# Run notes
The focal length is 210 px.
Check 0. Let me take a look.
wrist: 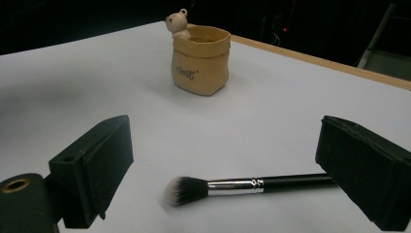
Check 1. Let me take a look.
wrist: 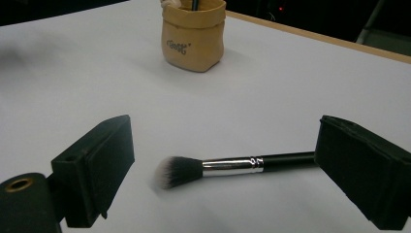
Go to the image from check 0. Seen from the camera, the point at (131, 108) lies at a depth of two hundred seventy-eight millimetres.
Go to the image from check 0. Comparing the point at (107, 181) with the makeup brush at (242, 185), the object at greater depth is the makeup brush at (242, 185).
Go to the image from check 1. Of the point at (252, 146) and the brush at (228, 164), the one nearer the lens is the brush at (228, 164).
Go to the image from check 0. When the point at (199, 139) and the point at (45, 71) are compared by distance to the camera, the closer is the point at (199, 139).
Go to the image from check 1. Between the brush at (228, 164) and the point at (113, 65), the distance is two hundred twenty-six millimetres.
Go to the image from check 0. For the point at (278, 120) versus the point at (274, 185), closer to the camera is the point at (274, 185).
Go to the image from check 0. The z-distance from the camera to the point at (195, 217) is one hundred sixty-two millimetres.
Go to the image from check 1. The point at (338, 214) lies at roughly one hundred forty-one millimetres from the camera.
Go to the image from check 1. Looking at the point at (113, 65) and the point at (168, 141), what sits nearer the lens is the point at (168, 141).
